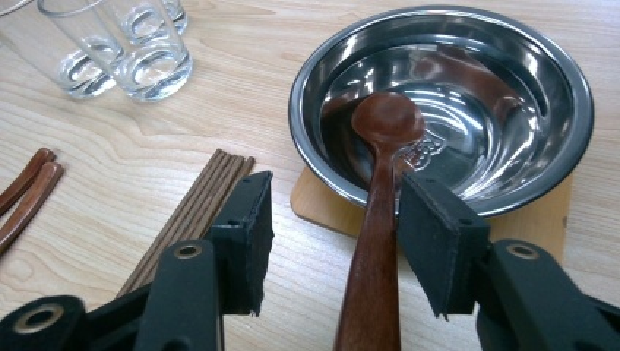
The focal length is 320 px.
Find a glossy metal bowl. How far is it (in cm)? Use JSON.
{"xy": [493, 84], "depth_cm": 17.7}
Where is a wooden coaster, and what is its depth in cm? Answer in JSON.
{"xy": [532, 224], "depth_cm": 15.8}
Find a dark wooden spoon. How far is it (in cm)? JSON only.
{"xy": [388, 122], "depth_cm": 18.2}
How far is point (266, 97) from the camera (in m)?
0.244
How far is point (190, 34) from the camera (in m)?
0.308
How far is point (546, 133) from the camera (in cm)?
14.5
